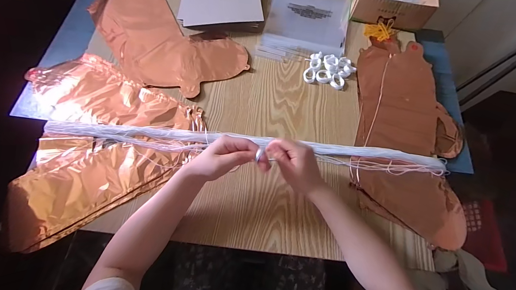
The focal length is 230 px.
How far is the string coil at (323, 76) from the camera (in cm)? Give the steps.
Endpoints: (315, 76), (331, 76)
Physical size ≈ 3.7 cm
Apparent size = 331 - 315 = 16 px
Distance = focal length × physical size / apparent size = 230 × 3.7 / 16 = 53.2 cm
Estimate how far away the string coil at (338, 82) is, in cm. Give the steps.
Endpoints: (330, 79), (344, 85)
Physical size ≈ 3.4 cm
Apparent size = √((344 - 330)² + (85 - 79)²) = 15 px
Distance = focal length × physical size / apparent size = 230 × 3.4 / 15 = 52.1 cm
